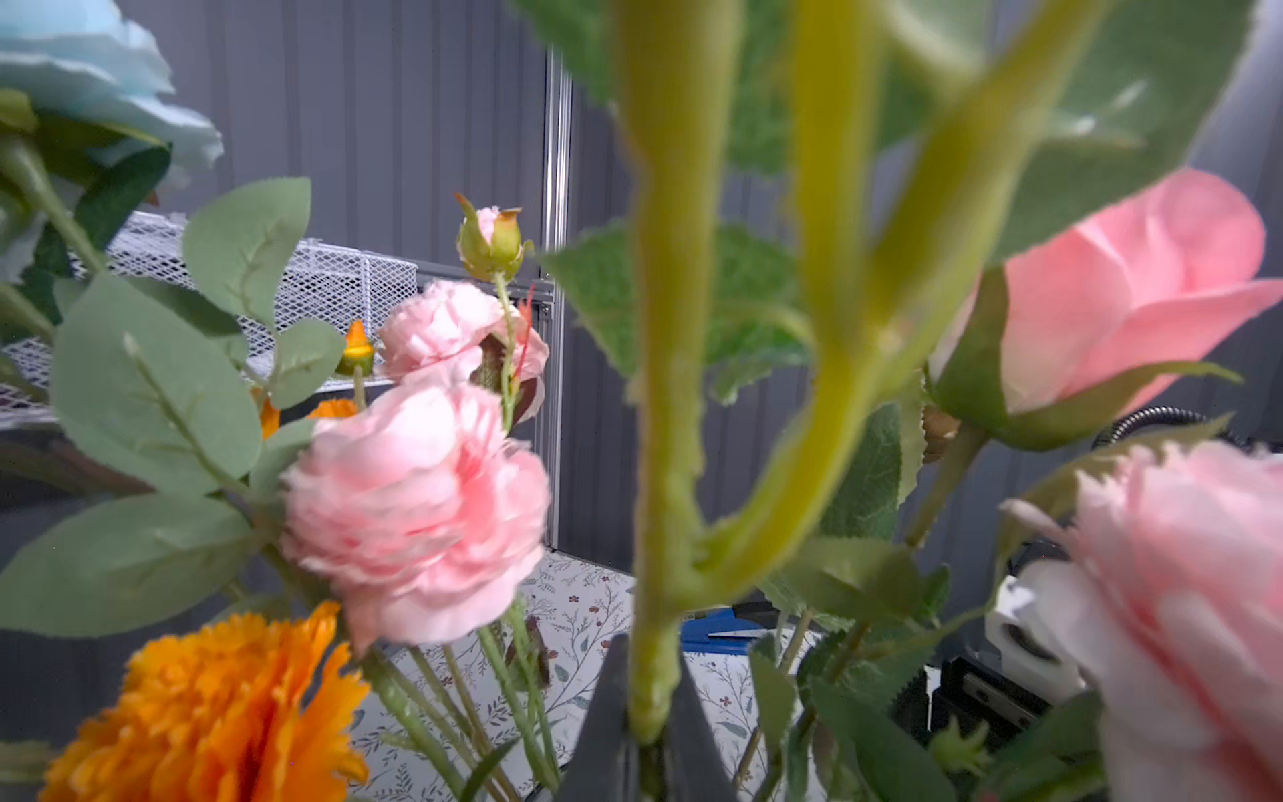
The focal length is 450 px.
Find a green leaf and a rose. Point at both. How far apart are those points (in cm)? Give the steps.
Green leaf: pixel (242, 235), depth ≈ 13.4 cm
Rose: pixel (416, 499), depth ≈ 11.4 cm
Gap in the image plane ≈ 9.3 cm
Depth gap = 13.4 − 11.4 = 2.0 cm
Distance = √(gap in the image plane² + depth gap²) = √(9.3² + 2.0²) = 9.5 cm
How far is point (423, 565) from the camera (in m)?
0.12
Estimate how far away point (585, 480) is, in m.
0.88
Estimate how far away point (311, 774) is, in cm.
8.3
